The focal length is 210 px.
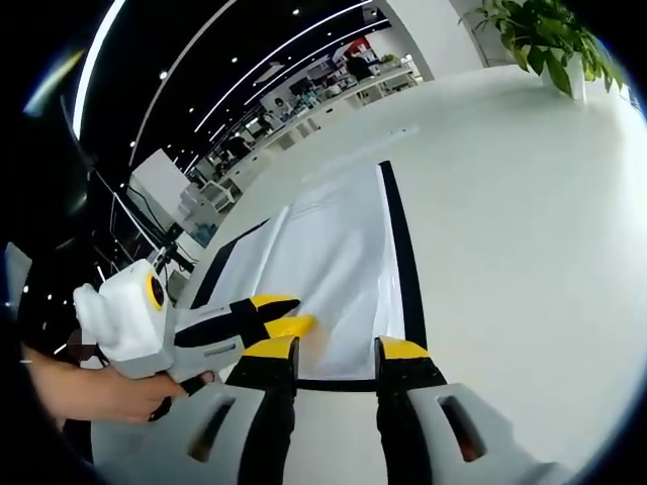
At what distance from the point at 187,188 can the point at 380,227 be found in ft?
13.393

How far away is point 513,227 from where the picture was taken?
0.133 meters

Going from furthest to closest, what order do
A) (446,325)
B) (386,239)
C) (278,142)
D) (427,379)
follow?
(278,142), (386,239), (446,325), (427,379)

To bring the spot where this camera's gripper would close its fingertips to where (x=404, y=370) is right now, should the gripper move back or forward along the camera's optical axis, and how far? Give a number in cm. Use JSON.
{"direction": "back", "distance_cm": 5.0}

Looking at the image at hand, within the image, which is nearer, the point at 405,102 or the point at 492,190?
the point at 492,190

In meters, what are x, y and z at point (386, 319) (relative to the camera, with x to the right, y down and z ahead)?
(0.039, 0.053, 0.144)

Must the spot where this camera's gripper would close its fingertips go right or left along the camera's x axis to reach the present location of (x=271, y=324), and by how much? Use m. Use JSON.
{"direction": "left", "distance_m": 0.055}

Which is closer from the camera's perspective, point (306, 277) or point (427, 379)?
point (427, 379)

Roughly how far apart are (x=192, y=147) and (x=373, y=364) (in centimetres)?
597.5

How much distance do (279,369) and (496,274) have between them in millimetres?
154

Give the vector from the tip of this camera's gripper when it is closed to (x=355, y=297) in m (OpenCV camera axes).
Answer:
(0.015, -0.020, 0.048)

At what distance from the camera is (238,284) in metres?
0.325

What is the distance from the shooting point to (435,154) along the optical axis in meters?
0.267

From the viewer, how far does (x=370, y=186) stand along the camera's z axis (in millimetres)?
293

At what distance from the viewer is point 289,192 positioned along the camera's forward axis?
1.620ft

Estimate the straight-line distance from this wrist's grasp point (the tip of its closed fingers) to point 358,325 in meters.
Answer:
0.032

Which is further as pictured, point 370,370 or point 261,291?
point 261,291

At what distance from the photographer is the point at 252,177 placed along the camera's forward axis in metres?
2.609

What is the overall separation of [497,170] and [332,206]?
0.230 m

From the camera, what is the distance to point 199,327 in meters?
0.148

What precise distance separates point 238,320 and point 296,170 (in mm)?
533

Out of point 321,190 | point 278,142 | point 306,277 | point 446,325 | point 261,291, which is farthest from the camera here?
point 278,142

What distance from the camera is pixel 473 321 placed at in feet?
0.376

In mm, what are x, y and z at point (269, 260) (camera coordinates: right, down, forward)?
(-91, 20, 301)

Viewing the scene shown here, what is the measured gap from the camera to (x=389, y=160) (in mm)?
326

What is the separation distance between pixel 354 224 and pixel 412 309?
0.130 meters

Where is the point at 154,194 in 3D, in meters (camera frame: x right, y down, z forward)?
(-3.602, -1.057, 3.100)
